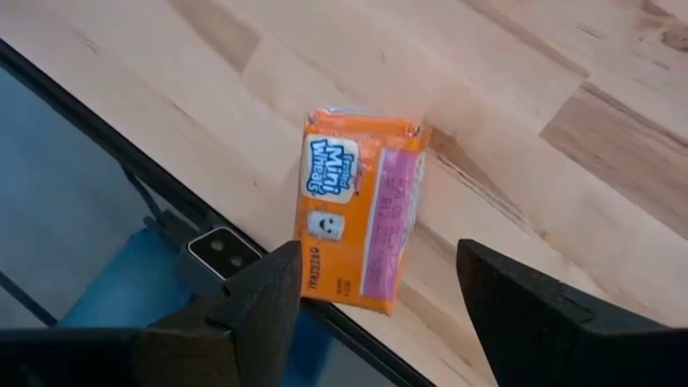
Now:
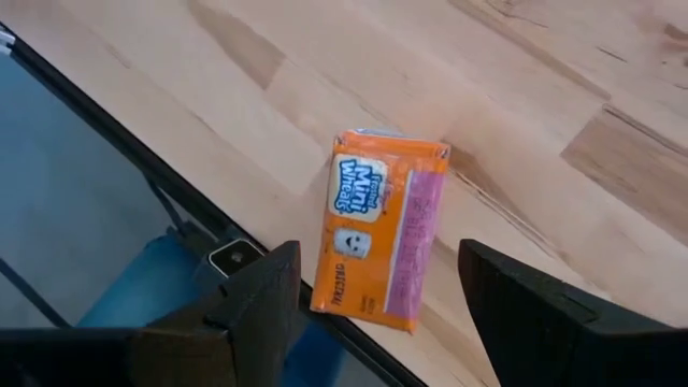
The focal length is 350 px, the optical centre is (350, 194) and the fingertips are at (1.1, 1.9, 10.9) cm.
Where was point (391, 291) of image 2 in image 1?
[367, 273]
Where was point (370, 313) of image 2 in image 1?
[346, 295]
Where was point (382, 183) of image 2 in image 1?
[354, 163]
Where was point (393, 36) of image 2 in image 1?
[372, 15]
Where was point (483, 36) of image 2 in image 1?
[462, 14]
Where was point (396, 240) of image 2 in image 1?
[370, 221]
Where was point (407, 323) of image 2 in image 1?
[384, 304]
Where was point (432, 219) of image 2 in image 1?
[406, 199]
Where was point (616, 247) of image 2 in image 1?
[594, 224]
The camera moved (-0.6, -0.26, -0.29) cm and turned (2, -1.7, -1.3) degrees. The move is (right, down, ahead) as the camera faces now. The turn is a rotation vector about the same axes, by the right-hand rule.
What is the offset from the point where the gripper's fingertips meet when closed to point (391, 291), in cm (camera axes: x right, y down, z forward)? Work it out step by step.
Same point in image 1: (367, 273)
Lens distortion: small
With the camera's turn undone = (367, 273) rotated by (-2, 1.7, 1.3) degrees = (376, 287)
Parallax in x = 376 − 391 = -15 px
Pixels from centre = 376 − 350 = 26 px
Depth = (focal length × move right − pixels from centre × move ahead) / parallax = (350 × (-0.6) − 26 × (-0.29)) / (-15) = (-210 − (-7.54)) / (-15) = -202.46 / (-15) = 13.5 cm
Right of the camera = (x − centre x) × depth / focal length = (391 − 350) × 13.5 / 350 = 1.6 cm
Down from the camera = (y − centre y) × depth / focal length = (291 − 194) × 13.5 / 350 = 3.7 cm
Offset = (right, down, depth) − fingertips = (1.6, 3.7, 13.5) − (1.1, 1.9, 10.9) = (0.5, 1.8, 2.6) cm
If I closed now, would that point be between the fingertips? no
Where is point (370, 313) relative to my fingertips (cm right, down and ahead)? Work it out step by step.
Same point in image 1: (346, 295)
Lens distortion: small
With the camera's turn undone = (346, 295) rotated by (-2, 1.7, 1.3) degrees = (354, 308)
Parallax in x = 354 − 370 = -16 px
Pixels from centre = 354 − 350 = 4 px
Depth = (focal length × move right − pixels from centre × move ahead) / parallax = (350 × (-0.6) − 4 × (-0.29)) / (-16) = (-210 − (-1.16)) / (-16) = -208.84 / (-16) = 13.1 cm
Right of the camera = (x − centre x) × depth / focal length = (370 − 350) × 13.1 / 350 = 0.7 cm
Down from the camera = (y − centre y) × depth / focal length = (313 − 194) × 13.1 / 350 = 4.5 cm
Offset = (right, down, depth) − fingertips = (0.7, 4.5, 13.1) − (1.1, 1.9, 10.9) = (-0.4, 2.6, 2.2) cm
If I closed now, would that point be between the fingertips? no
